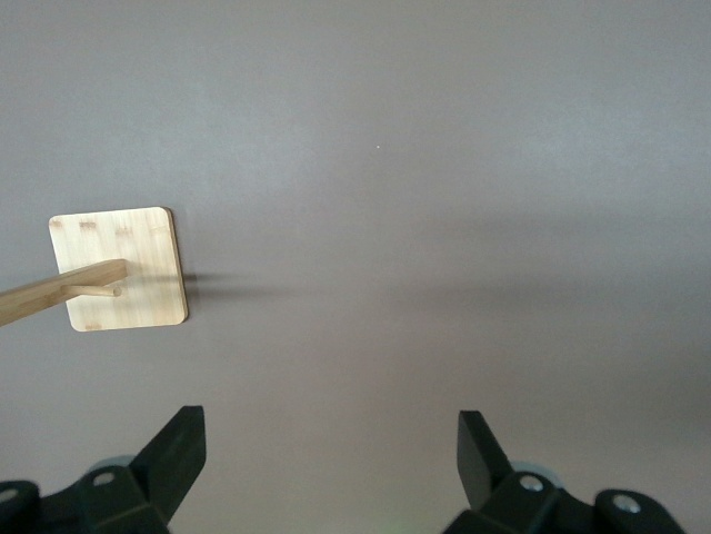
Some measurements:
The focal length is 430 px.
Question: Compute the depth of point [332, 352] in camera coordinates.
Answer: 61.0 cm

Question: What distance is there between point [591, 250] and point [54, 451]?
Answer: 83.0 cm

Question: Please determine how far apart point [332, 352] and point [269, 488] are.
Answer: 24.4 cm

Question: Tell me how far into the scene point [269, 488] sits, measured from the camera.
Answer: 65.4 cm

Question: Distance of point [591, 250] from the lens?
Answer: 57.9 cm

